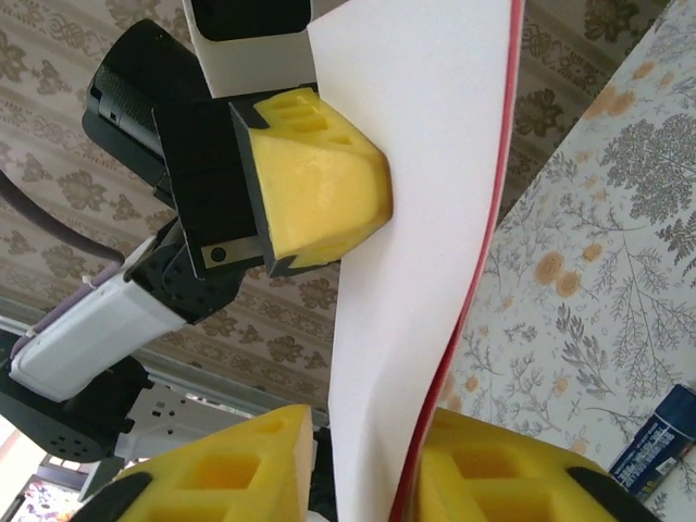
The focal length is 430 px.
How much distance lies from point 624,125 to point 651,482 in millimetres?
356

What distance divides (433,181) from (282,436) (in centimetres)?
5.2

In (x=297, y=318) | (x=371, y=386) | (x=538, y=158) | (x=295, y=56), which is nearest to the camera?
(x=371, y=386)

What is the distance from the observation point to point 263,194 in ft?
0.347

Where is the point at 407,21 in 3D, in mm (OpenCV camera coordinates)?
(9, -40, 71)

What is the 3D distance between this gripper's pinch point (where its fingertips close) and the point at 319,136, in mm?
67

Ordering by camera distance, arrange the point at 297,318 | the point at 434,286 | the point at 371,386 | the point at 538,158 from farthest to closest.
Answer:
the point at 297,318
the point at 538,158
the point at 371,386
the point at 434,286

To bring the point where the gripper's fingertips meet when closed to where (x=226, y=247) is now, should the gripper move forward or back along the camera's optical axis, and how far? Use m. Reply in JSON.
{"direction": "forward", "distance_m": 0.074}

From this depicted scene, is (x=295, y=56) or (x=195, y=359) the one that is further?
(x=195, y=359)

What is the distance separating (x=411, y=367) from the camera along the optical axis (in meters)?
0.078

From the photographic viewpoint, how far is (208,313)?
0.922 feet

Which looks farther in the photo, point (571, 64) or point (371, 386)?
point (571, 64)

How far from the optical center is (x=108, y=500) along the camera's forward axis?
5.7 centimetres

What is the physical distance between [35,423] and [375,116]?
41.8 centimetres

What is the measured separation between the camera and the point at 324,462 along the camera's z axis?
1.490 ft

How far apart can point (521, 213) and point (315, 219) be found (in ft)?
1.722

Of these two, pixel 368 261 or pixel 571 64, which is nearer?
pixel 368 261

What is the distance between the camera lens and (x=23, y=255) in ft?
2.289

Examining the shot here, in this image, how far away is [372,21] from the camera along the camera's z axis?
0.084 meters

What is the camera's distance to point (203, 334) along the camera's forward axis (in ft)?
2.574

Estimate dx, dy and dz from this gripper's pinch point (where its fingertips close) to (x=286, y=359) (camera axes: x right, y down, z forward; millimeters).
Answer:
(-125, 154, 723)

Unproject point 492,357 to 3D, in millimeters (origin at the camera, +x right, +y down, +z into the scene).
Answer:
(165, 113, 496)

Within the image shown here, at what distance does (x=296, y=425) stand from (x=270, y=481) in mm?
17

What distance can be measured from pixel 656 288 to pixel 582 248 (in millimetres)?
101

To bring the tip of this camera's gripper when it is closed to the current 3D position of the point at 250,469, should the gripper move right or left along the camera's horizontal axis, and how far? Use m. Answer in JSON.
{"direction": "left", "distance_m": 0.018}

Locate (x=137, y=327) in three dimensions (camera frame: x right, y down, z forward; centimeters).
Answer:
(-15.4, 4.9, 30.5)

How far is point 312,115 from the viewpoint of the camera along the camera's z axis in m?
0.117
